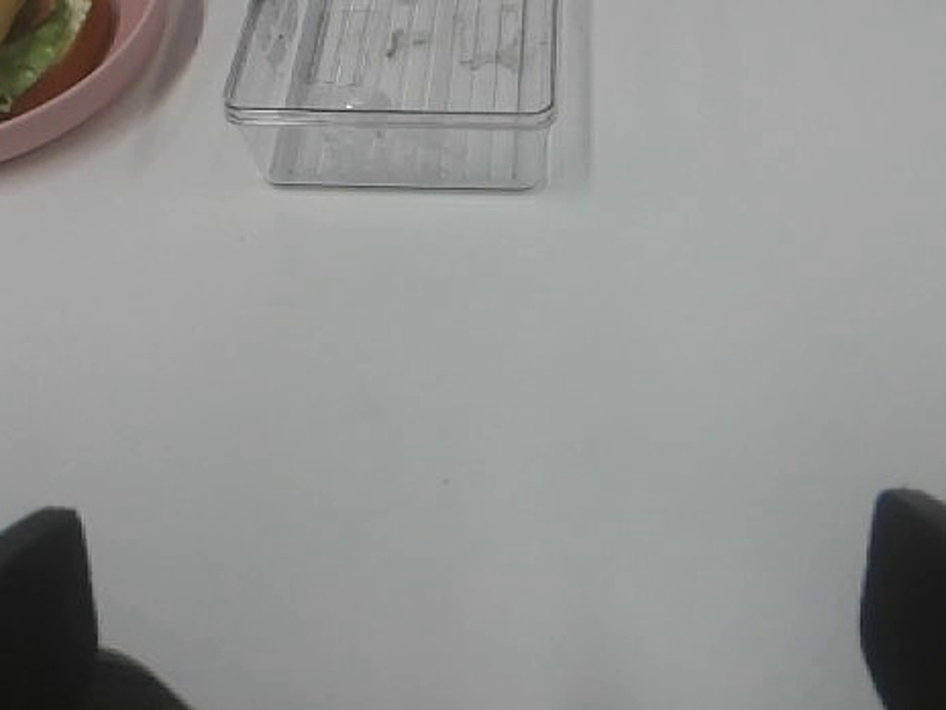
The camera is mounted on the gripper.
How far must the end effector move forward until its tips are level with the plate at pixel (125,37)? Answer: roughly 39.8 centimeters
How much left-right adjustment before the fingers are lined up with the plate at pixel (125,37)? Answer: 15.4 centimeters left
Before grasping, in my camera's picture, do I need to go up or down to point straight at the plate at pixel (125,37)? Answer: up
